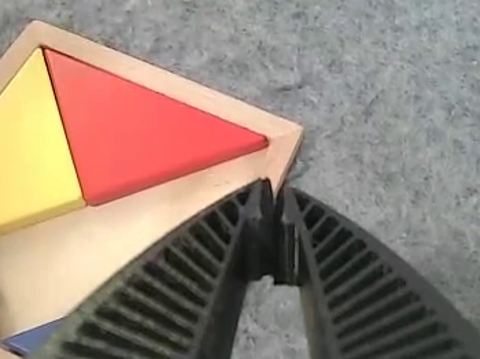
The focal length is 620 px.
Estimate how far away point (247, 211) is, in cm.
12.1
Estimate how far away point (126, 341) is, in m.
0.085
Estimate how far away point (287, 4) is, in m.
0.283
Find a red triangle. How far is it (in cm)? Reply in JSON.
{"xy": [135, 137], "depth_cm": 23.2}
